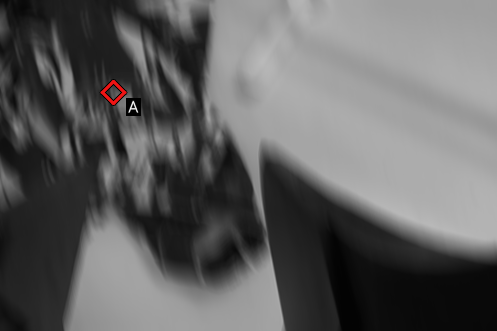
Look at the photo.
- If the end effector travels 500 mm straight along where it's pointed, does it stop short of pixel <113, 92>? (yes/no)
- no
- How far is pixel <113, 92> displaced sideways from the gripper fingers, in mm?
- left: 82 mm
